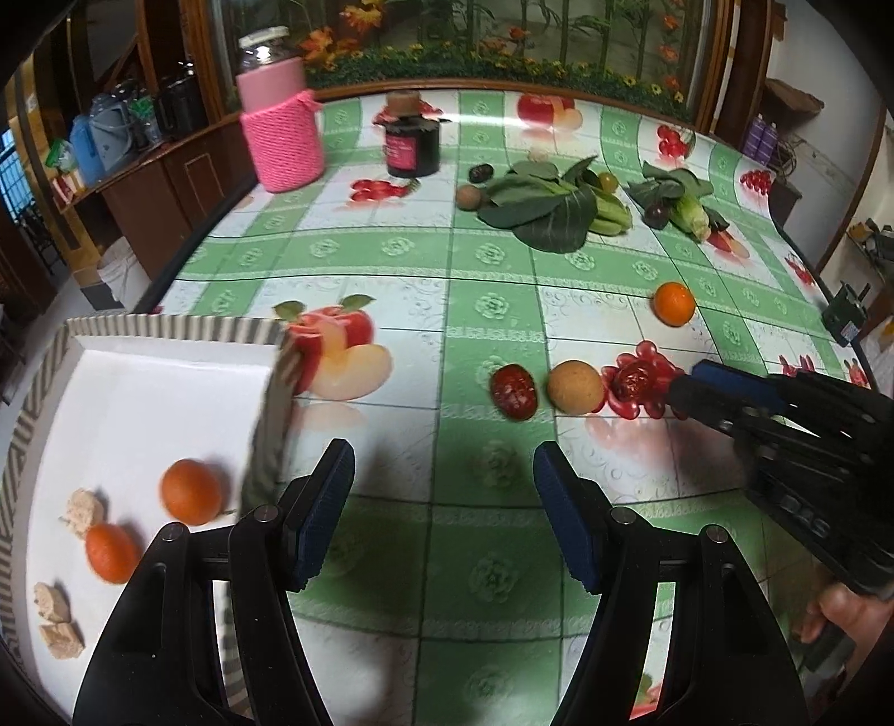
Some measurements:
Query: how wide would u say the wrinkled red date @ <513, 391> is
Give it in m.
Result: roughly 0.020 meters
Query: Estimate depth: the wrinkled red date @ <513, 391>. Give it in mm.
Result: roughly 155 millimeters
